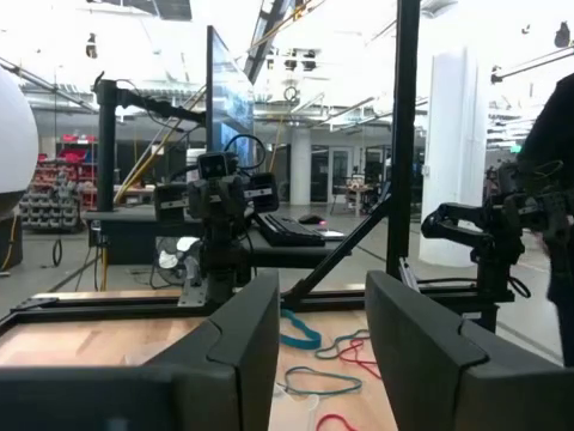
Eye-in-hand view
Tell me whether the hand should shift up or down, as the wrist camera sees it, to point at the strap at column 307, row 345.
down
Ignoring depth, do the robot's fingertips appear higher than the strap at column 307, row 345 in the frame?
yes
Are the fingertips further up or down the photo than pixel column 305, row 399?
up
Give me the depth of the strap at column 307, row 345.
479mm
